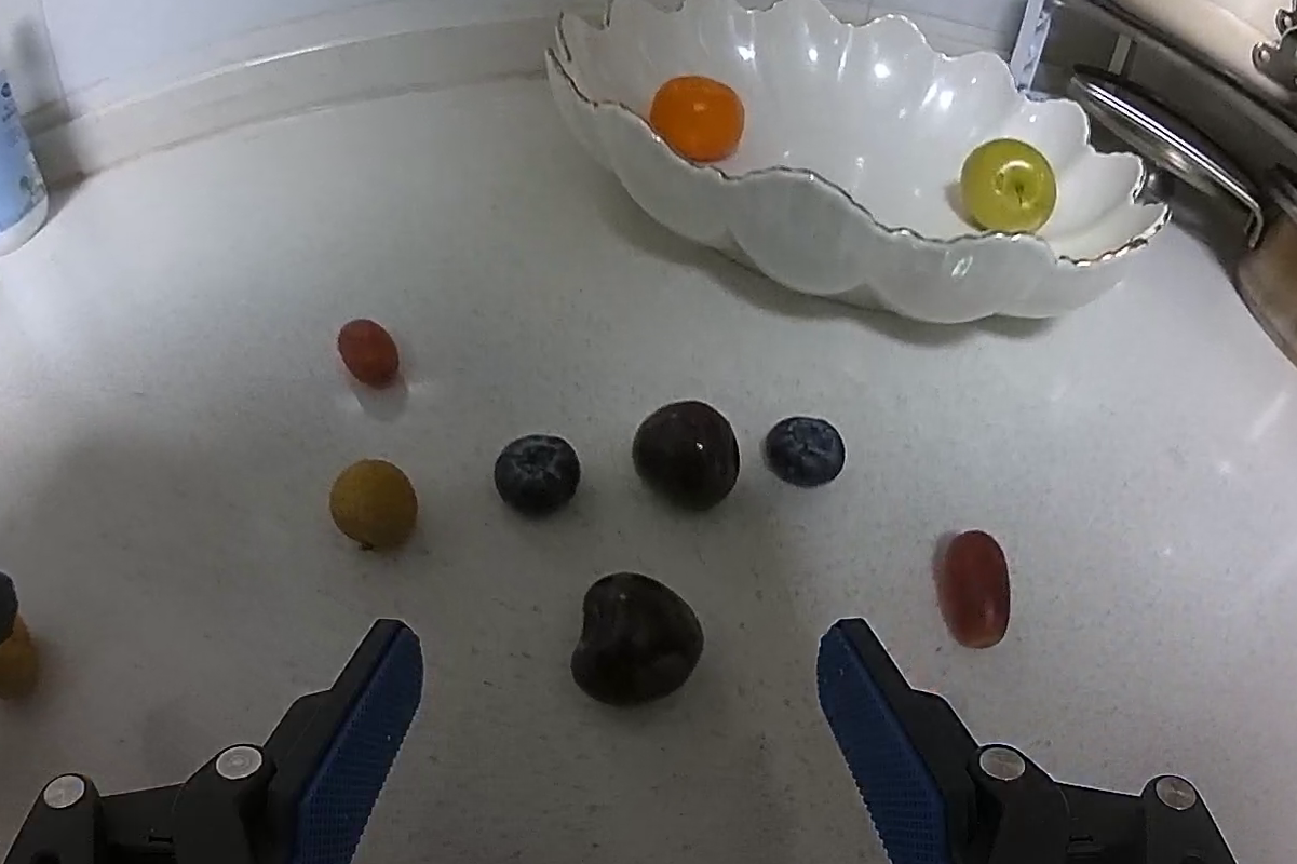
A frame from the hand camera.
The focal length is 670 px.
### Is the 12 mm opening of the gripper too small for the dark plum? Return a boolean.
True

### Which horizontal direction does the dark plum take toward the tan fruit at 373,502 in this image, right or left?
Left.

### the move from the red grape at 974,589 to the red tomato at 369,351 in camera left/right, up/down, forward/back? Use millimeters.
Left: 168 mm, up: 66 mm and forward: 46 mm.

### If the dark plum is your reference, is the tan fruit at 373,502 up or down in this image?
Up.

### Compared with the green apple, is the red grape closer to the camera or farther from it?
Closer.

